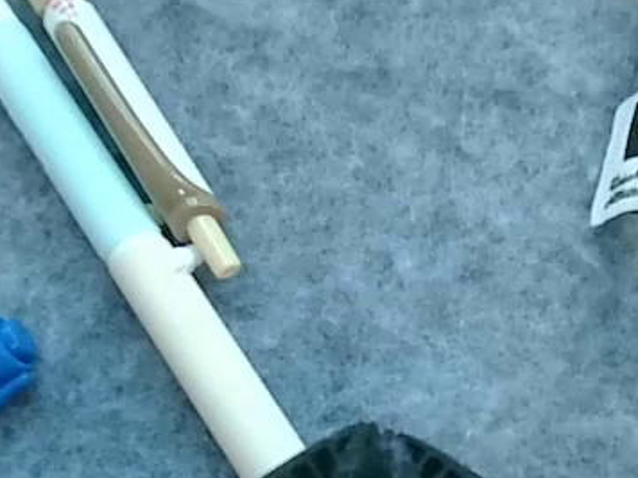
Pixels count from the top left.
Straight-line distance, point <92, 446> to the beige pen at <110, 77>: 6.7 cm.
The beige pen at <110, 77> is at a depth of 15.9 cm.
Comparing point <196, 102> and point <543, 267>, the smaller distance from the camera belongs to point <543, 267>.
